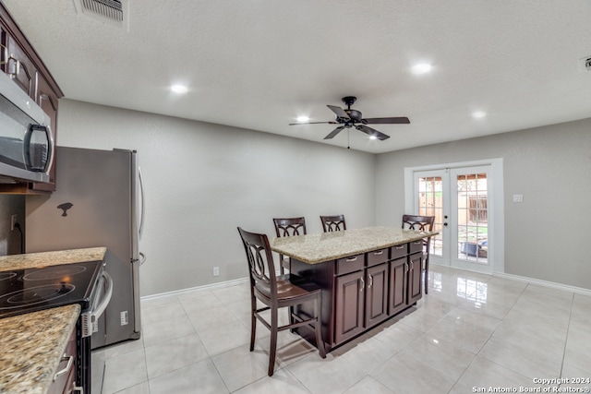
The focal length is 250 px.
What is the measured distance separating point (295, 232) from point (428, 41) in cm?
260

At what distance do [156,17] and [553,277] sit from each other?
5501 millimetres

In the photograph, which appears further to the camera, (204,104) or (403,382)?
(204,104)

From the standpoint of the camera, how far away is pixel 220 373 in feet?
6.15

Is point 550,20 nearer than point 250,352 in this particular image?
Yes

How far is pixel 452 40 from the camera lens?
172cm

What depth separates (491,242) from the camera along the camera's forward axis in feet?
13.8

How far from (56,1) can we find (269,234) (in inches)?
132

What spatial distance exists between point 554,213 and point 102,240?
5574 mm

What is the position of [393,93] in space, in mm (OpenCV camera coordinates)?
(1027, -1080, 2613)

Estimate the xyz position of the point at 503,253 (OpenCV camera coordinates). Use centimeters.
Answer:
(339, 92, 407)

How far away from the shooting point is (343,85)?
243 cm

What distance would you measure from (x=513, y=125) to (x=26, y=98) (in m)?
5.20

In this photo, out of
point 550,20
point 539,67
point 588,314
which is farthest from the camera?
point 588,314

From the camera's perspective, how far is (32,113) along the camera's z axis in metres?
1.29

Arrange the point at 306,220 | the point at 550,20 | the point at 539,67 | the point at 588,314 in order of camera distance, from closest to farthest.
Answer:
the point at 550,20 < the point at 539,67 < the point at 588,314 < the point at 306,220

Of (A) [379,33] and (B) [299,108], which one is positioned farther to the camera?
(B) [299,108]

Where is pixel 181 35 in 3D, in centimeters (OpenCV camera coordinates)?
(-78, -110, 170)

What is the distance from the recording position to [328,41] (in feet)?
5.78

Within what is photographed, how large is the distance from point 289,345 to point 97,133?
3.07 metres

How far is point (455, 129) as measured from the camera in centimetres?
391

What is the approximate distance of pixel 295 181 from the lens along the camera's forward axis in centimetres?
450

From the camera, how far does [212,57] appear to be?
1.97 meters
